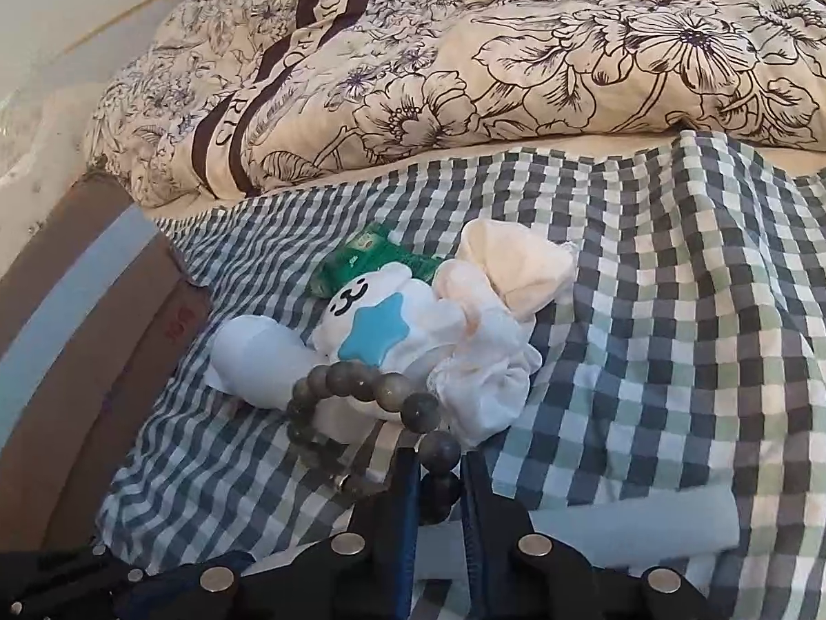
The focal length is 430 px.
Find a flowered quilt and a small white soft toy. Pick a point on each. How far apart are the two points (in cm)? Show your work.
Flowered quilt: at (448, 27), depth: about 30.1 cm
Small white soft toy: at (387, 320), depth: about 14.2 cm
Gap in the image plane: about 28.2 cm
Depth gap = 30.1 - 14.2 = 15.9 cm
Total distance = sqrt(gap in the image plane^2 + depth gap^2) = sqrt(28.2^2 + 15.9^2) = 32.4 cm
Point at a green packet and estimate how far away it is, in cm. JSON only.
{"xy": [368, 248], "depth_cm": 20.7}
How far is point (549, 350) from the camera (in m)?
0.165
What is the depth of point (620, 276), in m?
0.175
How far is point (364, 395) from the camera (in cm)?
13.3
